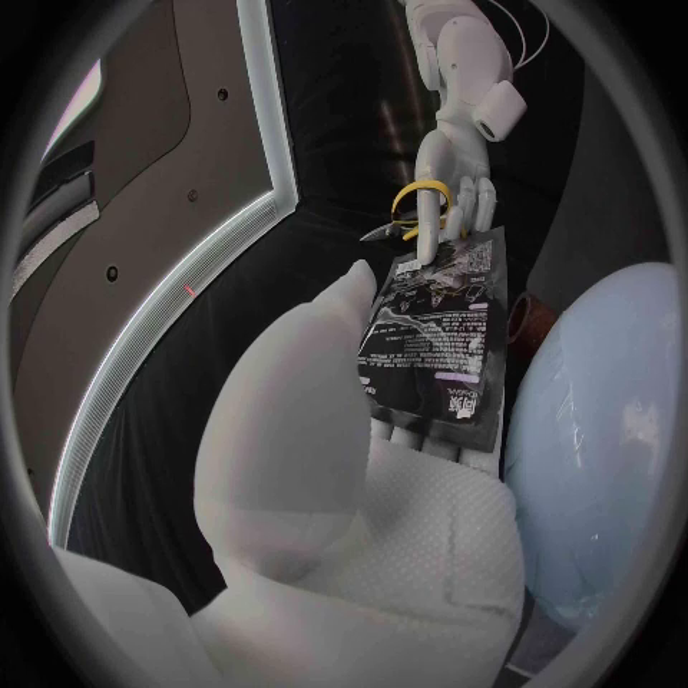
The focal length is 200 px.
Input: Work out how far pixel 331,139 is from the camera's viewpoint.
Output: Roughly 95.8 centimeters.
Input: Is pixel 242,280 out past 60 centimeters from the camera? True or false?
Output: True.
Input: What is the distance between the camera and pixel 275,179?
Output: Roughly 116.4 centimeters.
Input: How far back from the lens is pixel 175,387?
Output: Roughly 74.3 centimeters.
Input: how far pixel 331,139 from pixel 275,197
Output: Roughly 53.6 centimeters.
